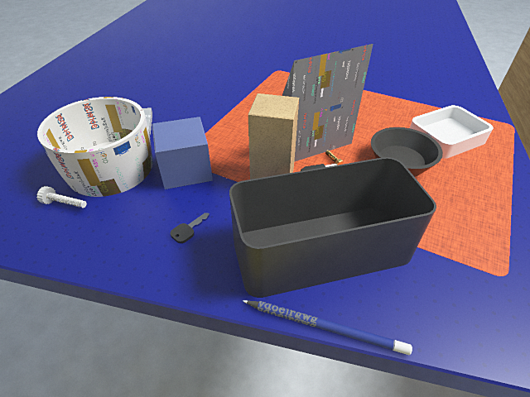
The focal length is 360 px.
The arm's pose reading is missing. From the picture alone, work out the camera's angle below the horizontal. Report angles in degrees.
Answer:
45 deg.
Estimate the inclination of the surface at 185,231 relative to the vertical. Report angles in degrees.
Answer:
90 deg.
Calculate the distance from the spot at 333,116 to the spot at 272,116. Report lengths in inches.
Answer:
4.6 inches.
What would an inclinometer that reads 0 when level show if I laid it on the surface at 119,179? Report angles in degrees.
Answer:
83 deg.
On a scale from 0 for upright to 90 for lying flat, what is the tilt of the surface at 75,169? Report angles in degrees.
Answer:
2 deg.
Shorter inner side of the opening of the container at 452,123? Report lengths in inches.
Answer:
2.4 inches.
